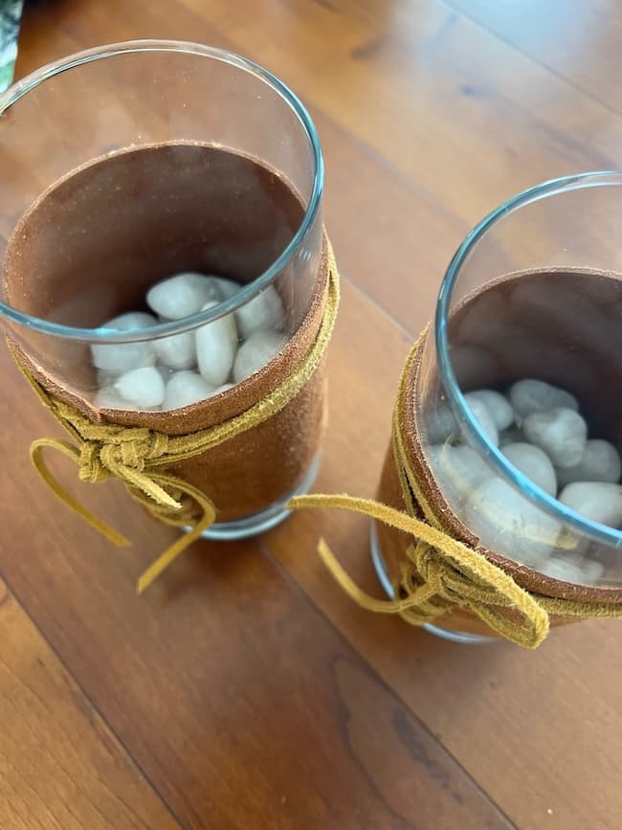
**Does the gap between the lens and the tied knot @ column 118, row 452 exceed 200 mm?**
yes

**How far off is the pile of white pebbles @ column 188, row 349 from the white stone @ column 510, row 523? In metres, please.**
0.102 m

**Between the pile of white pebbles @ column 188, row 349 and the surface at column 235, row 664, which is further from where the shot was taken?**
the surface at column 235, row 664

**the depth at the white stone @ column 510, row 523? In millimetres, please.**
289 mm

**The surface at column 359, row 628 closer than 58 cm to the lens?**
yes

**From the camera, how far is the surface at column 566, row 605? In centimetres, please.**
29.4 cm

